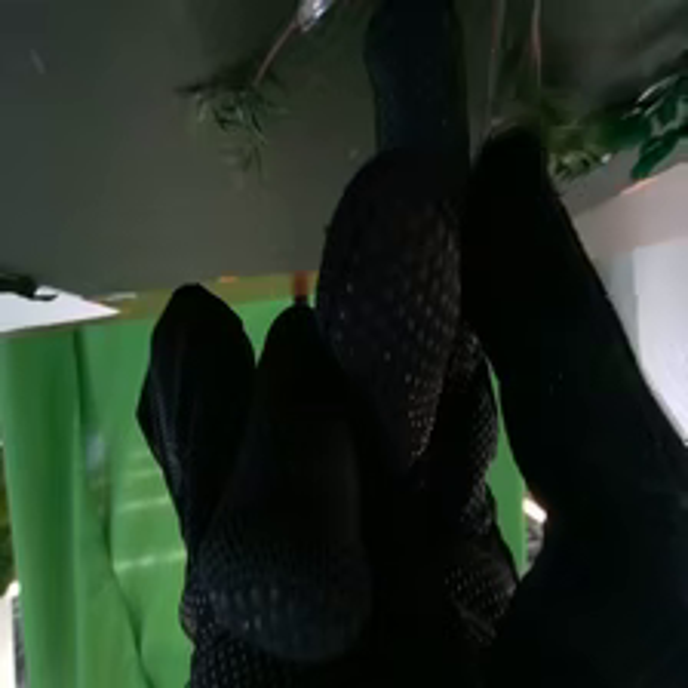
Camera-to-spot at pixel column 4, row 443 range (cm)?
about 114.6cm
How far away from the viewer does the spot at pixel column 26, row 259 sit (cm)?
about 20.9cm
Give me the direct distance from the spot at pixel column 4, row 443 to the spot at pixel column 13, row 477. (Unit: cm)
about 6.9cm
Say the depth of the spot at pixel column 19, row 532. (Unit: cm)
about 117.0cm
Need the farther of the spot at pixel column 62, row 422 and the spot at pixel column 41, row 320 from the camera.
the spot at pixel column 62, row 422
In this image, is the spot at pixel column 72, row 508 over 300cm away from the camera?
no
